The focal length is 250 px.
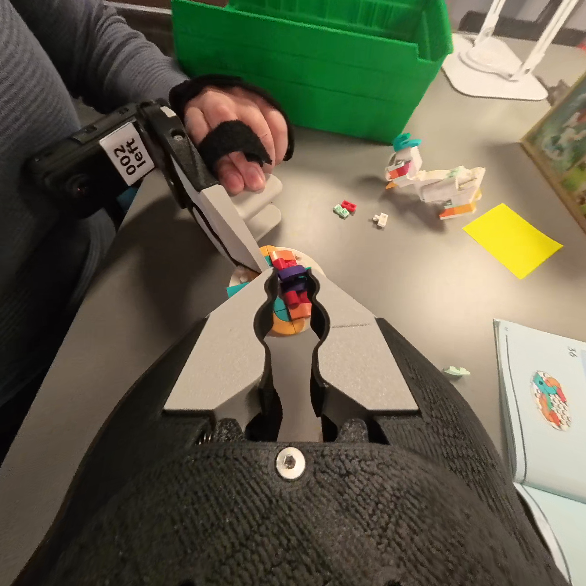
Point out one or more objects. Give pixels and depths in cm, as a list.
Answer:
- yellow note [510, 244]: 27.1 cm
- white lego bird model [434, 184]: 25.9 cm
- green bin [304, 63]: 26.5 cm
- round lego build [285, 330]: 14.1 cm
- open instruction booklet [539, 396]: 19.8 cm

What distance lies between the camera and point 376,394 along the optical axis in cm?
6.8

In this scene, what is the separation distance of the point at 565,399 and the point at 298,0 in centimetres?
58.2

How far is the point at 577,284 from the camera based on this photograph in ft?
0.835

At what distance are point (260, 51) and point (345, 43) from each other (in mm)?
89

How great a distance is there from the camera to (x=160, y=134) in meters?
0.153

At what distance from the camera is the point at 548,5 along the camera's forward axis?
1.025 m

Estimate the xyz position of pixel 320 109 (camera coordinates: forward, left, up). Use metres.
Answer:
(0.307, -0.034, 0.229)

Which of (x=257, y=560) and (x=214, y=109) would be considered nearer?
(x=257, y=560)

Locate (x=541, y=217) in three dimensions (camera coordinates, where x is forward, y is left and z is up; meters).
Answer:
(0.293, -0.296, 0.090)

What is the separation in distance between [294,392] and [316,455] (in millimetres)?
145

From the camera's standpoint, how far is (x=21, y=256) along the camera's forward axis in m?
0.185

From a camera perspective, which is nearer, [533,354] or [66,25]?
[533,354]

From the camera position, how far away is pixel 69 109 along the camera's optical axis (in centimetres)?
20.1

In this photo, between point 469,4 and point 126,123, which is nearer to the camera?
point 126,123

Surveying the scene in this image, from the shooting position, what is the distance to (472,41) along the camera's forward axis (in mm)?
489

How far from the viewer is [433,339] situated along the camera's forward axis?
21.7 cm

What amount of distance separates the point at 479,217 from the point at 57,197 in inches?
15.68
